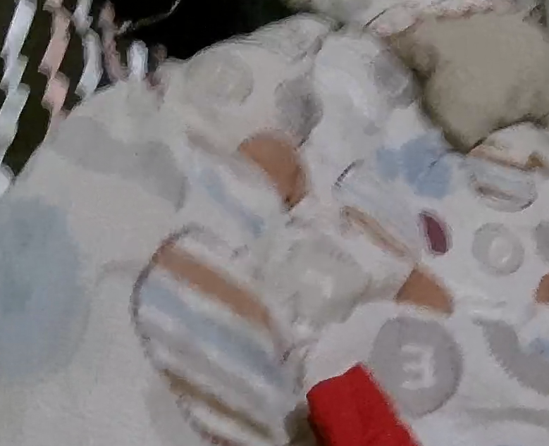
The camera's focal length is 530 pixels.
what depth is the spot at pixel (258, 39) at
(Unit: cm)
40.1 centimeters.
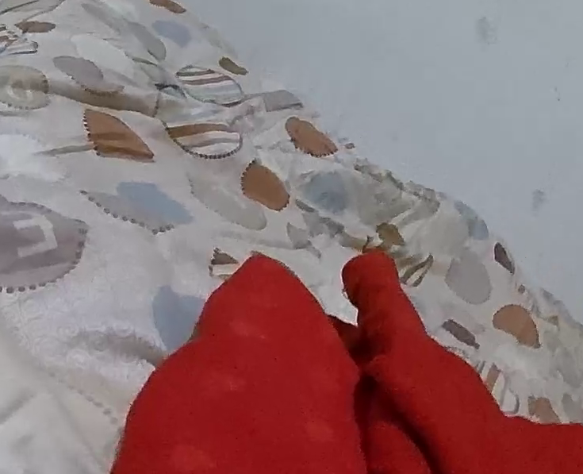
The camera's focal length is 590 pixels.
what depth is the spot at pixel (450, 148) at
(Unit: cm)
150.4 centimeters.
